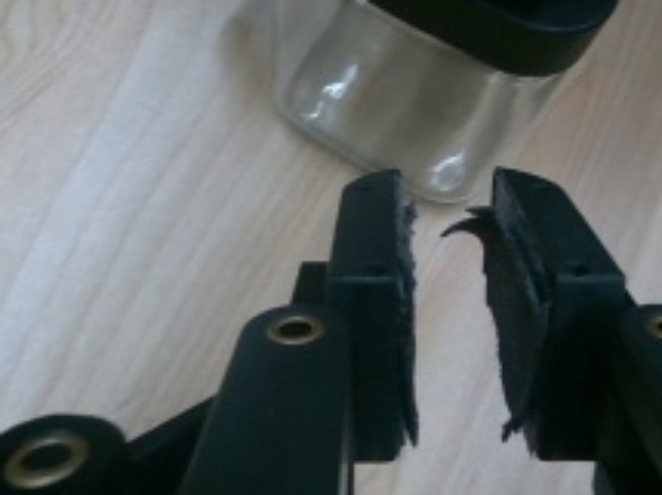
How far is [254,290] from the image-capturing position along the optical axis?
0.184 metres

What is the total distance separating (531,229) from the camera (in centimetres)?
8.8

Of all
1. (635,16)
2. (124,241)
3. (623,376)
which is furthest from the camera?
(635,16)

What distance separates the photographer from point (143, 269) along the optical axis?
18.4 cm

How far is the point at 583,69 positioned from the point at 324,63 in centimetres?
10.9

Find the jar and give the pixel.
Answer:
[395, 99]

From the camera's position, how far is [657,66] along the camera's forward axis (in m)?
0.230

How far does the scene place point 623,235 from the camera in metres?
0.202

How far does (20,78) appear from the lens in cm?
20.2

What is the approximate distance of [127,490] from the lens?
6.4 centimetres

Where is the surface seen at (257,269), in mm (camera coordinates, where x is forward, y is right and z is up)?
(187, -20, -6)

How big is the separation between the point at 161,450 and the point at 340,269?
2.9 cm

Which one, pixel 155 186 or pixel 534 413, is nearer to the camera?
pixel 534 413

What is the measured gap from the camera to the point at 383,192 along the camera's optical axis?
107 mm

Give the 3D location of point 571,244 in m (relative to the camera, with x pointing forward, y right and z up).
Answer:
(0.083, 0.031, 0.000)

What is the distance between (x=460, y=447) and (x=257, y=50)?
0.441 ft

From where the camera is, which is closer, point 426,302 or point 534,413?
point 534,413

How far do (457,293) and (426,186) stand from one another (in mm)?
33
